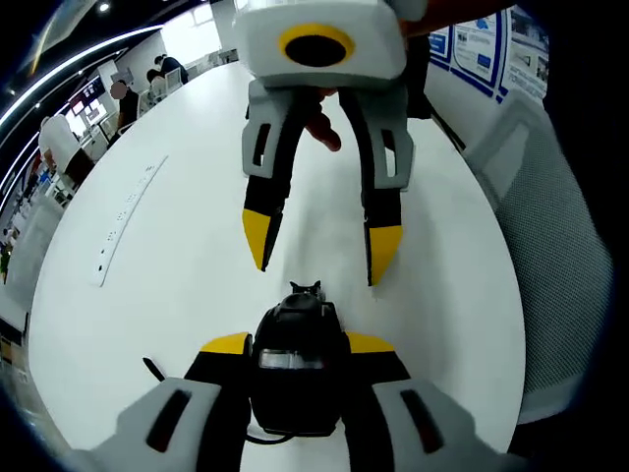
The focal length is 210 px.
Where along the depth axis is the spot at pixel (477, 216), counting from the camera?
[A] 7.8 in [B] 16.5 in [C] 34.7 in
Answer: A
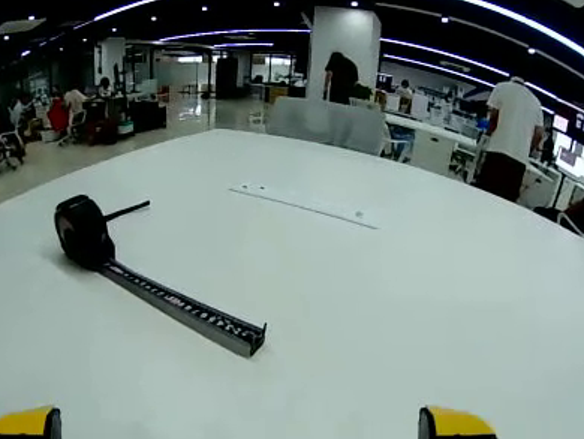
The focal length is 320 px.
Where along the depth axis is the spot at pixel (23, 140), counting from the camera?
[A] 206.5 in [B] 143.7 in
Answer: B
